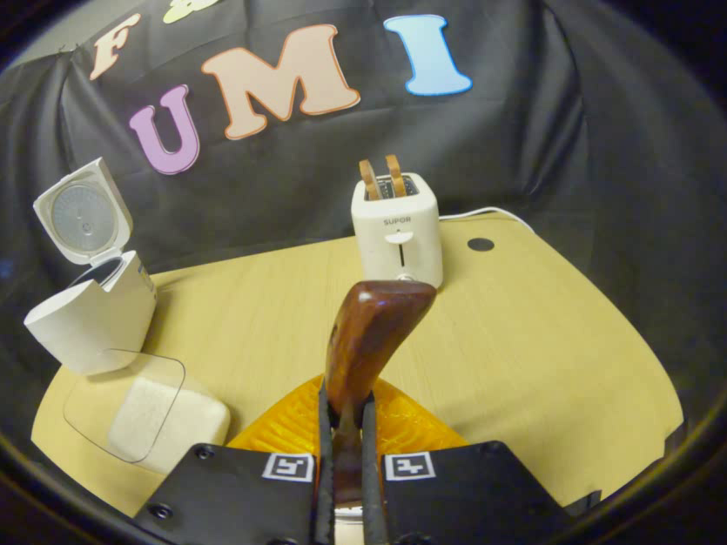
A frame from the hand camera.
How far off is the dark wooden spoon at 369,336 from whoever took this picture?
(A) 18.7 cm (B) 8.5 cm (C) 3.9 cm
B
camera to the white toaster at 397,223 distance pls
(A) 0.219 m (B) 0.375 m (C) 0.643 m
B
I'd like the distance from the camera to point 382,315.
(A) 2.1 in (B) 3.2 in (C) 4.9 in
B
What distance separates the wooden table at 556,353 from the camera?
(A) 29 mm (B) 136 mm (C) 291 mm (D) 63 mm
C
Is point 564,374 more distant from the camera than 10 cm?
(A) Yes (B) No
A
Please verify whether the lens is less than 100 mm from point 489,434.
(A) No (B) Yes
A
